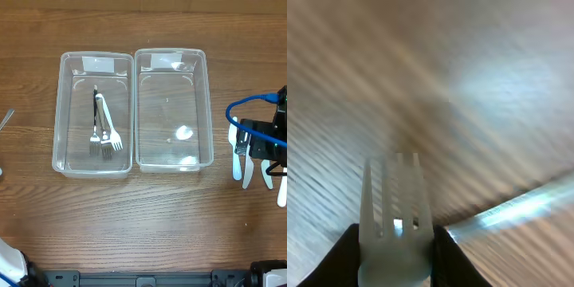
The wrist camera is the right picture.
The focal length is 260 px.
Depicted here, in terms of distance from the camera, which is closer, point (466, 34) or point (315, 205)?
point (466, 34)

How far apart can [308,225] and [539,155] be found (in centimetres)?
11.8

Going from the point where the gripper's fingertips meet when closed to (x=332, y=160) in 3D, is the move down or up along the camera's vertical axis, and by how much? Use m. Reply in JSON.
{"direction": "up", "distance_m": 0.026}

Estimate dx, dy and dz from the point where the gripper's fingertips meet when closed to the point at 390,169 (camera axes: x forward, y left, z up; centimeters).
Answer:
(2.2, 0.5, 2.2)

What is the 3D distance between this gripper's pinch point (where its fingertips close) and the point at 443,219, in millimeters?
42

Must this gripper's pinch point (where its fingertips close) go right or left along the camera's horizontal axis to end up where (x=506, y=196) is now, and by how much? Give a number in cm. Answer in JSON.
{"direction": "right", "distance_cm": 4.8}

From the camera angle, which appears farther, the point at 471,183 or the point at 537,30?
the point at 471,183

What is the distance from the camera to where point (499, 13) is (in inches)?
4.01

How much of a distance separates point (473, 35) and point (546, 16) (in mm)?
28

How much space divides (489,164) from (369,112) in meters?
0.06

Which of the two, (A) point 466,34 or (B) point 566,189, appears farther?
(B) point 566,189

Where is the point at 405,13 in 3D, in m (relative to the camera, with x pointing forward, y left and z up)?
(0.099, 0.010, 0.050)

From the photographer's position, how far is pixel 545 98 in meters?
0.11

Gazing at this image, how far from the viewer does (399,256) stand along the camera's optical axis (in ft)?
0.25

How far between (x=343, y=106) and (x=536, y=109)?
0.08m

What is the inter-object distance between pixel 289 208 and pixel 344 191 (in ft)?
0.10

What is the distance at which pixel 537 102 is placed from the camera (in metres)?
0.11

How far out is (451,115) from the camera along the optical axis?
0.11 m

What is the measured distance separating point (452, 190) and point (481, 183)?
14 millimetres

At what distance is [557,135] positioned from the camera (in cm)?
12.0

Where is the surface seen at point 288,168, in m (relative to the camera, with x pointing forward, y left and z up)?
(0.118, 0.069, -0.012)

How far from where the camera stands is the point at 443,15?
101mm

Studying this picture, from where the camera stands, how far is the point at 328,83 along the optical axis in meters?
0.11

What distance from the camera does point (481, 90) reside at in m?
0.11

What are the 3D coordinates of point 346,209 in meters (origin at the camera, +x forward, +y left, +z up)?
(0.127, 0.043, -0.033)
